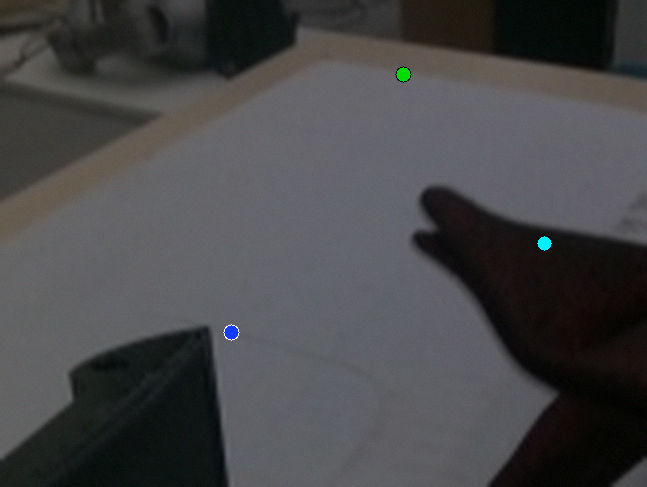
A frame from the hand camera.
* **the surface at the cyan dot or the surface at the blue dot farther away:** surface at the blue dot
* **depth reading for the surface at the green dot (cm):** 66.8
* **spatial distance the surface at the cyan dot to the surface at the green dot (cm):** 56.8
